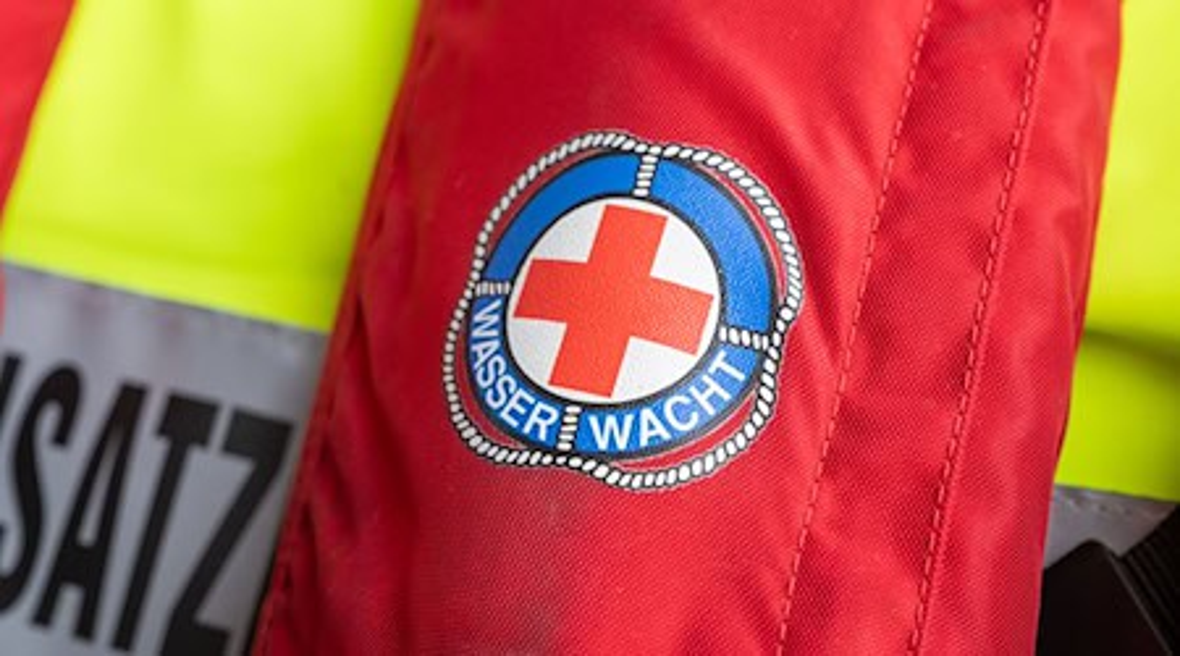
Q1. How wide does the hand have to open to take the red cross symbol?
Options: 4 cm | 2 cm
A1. 4 cm

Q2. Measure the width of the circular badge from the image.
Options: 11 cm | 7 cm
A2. 7 cm

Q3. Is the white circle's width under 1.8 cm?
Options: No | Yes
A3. No

